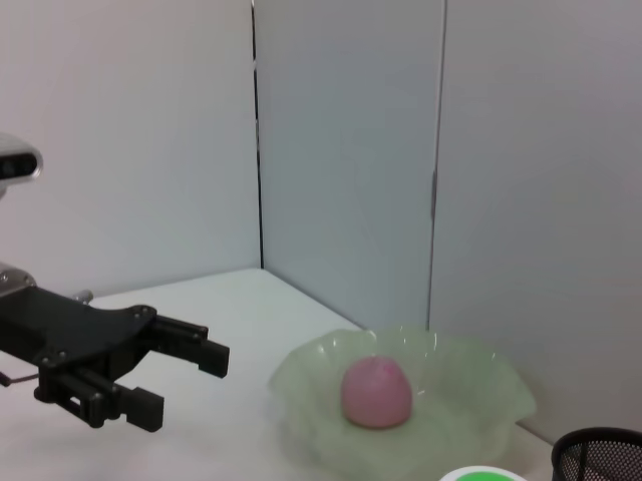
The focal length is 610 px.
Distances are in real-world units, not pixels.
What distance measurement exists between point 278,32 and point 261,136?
0.514 ft

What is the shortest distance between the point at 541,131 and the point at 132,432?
16.87 inches

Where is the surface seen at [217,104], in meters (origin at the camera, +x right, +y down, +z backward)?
(-0.158, -0.197, -0.873)

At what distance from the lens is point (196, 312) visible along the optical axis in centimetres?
79.6

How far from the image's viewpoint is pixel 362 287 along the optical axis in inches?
28.86

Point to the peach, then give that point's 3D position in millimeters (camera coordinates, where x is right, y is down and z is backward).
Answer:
(376, 392), at (43, 131, -529)

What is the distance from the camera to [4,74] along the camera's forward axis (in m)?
0.738

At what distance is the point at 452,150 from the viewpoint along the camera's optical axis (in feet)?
1.866

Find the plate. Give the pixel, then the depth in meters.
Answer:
(472,396), 0.548 meters

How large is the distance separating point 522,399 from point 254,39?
0.622 meters

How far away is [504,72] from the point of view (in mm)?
505

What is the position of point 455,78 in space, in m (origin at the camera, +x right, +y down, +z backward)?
(0.116, -0.148, -0.551)

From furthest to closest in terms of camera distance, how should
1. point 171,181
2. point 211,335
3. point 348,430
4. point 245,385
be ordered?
point 171,181
point 211,335
point 245,385
point 348,430

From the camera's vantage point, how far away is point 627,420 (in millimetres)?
459

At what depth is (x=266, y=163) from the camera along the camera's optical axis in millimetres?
906

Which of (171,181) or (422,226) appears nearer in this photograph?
(422,226)

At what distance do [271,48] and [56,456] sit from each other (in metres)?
0.570

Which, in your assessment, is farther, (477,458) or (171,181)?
(171,181)

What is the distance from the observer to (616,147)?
432 mm
